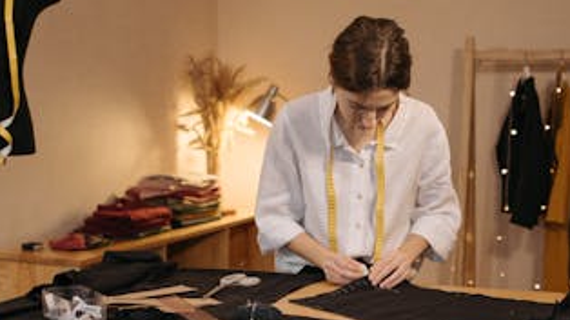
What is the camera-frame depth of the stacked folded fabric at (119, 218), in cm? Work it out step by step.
Edge pixels: (83, 220), (171, 220)
True size across the view ~ 34.6 cm
Size in pixels = 171 - 83 = 88 px
Focal length ~ 810 px
Distance from the camera = focal length * true size / size in pixels = 810 * 34.6 / 88 = 318.5 cm
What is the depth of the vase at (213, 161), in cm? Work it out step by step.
Edge pixels: (213, 150), (213, 176)
True size across the view ~ 13.9 cm
Size in pixels = 176 - 150 = 26 px
Distance from the camera = focal length * true size / size in pixels = 810 * 13.9 / 26 = 433.0 cm
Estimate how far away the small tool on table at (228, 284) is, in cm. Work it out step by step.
Edge pixels: (203, 295), (261, 280)
True size across the view ~ 14.4 cm
Size in pixels = sqrt((261 - 203)**2 + (295 - 280)**2) = 60 px
Distance from the camera = focal length * true size / size in pixels = 810 * 14.4 / 60 = 194.4 cm
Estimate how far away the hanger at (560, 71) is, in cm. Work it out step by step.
Edge pixels: (561, 50), (559, 92)
True size across the view ~ 20.2 cm
Size in pixels = sqrt((561 - 559)**2 + (92 - 50)**2) = 42 px
Distance from the camera = focal length * true size / size in pixels = 810 * 20.2 / 42 = 389.6 cm
